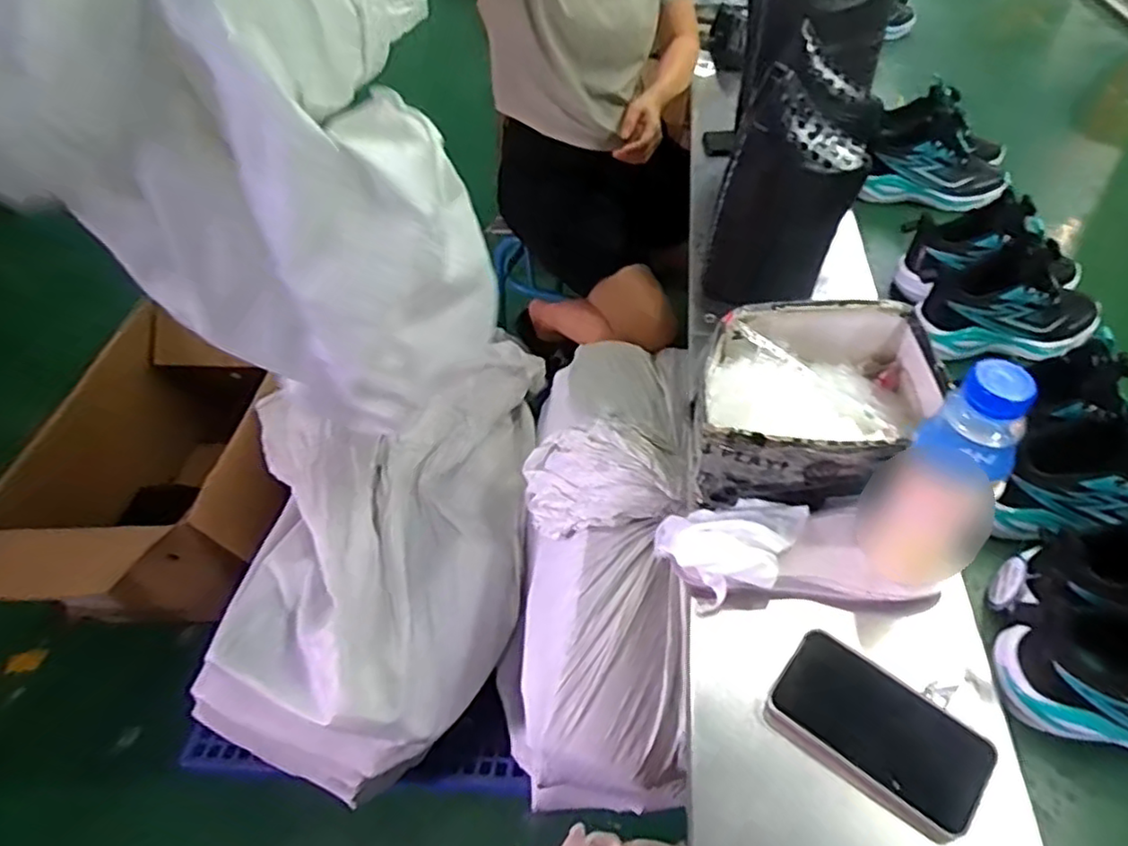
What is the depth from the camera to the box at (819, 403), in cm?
62.2
